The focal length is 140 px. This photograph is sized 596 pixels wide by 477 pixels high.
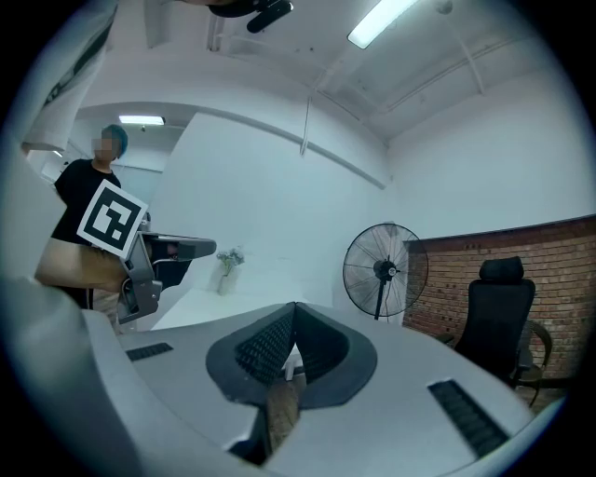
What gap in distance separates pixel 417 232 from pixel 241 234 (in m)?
1.77

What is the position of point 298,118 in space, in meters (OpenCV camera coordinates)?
(0.001, -1.154, 1.182)

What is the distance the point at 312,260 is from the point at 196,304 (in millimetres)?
853

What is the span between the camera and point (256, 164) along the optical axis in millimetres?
1023

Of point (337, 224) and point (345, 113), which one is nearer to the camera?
point (337, 224)

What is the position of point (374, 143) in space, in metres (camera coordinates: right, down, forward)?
(1.111, -1.307, 1.695)

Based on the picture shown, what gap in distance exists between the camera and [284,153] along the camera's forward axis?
113.7cm

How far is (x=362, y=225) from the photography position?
4.718 feet

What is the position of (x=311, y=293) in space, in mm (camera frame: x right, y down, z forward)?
(107, 484, 1096)

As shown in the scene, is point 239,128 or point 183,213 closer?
point 183,213

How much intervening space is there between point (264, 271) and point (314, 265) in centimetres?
41.3

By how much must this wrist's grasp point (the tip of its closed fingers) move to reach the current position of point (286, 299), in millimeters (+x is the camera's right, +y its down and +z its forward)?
(-80, 423, 855)

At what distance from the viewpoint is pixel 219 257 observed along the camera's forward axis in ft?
2.39

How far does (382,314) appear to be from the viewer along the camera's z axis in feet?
3.38

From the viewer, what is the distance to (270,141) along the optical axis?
1.09 m

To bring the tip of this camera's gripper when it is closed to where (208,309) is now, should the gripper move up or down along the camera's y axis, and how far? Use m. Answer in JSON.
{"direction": "down", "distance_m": 0.301}

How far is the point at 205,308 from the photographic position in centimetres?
54.3

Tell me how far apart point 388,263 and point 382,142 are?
197.0 cm

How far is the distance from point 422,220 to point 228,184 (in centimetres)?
192.8

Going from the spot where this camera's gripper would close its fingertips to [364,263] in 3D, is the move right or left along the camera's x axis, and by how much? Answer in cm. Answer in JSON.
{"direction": "right", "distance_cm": 57.0}

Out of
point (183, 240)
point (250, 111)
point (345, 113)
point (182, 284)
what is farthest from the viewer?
point (345, 113)

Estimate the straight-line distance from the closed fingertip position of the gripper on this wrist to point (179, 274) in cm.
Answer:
23.3

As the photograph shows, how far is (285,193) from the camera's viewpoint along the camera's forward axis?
3.610ft

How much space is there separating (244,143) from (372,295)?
5.476ft

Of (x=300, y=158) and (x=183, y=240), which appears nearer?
(x=183, y=240)

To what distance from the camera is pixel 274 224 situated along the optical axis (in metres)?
1.03

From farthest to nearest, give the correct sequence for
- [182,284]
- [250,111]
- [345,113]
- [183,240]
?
[345,113] → [250,111] → [182,284] → [183,240]
